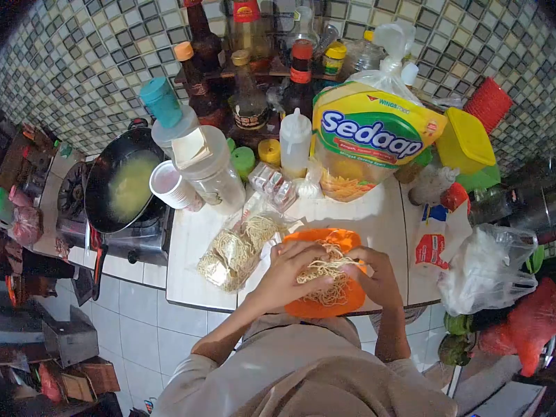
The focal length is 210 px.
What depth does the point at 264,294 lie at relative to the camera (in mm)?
306

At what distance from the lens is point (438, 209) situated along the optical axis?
16.79 inches

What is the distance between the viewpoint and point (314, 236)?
0.409 meters

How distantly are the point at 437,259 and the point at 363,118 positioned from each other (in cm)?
35.1

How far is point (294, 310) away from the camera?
0.397 metres

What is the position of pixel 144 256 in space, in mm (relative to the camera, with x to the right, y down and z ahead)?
(-414, 144, 554)

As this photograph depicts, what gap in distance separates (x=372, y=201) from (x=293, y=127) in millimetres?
278

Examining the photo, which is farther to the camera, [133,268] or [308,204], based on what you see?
[133,268]

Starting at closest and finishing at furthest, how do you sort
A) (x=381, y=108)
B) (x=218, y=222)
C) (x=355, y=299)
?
(x=381, y=108), (x=355, y=299), (x=218, y=222)

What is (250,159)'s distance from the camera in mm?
433

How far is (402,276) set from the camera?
0.431 m

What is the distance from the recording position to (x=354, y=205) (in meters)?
0.486

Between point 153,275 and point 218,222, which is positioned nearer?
point 218,222

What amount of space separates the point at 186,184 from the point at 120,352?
1880 mm

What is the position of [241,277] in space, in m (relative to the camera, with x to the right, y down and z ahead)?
(-0.075, 0.138, 0.412)

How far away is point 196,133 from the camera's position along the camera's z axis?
0.285 meters

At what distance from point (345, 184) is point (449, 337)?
1.612 metres

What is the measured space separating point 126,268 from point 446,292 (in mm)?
1038

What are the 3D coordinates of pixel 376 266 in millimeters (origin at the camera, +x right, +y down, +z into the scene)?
(140, 82, 276)

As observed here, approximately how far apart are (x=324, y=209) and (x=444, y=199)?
332mm

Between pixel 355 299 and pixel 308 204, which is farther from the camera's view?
pixel 308 204

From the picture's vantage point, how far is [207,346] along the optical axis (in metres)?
0.299

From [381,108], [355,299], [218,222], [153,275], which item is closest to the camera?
[381,108]
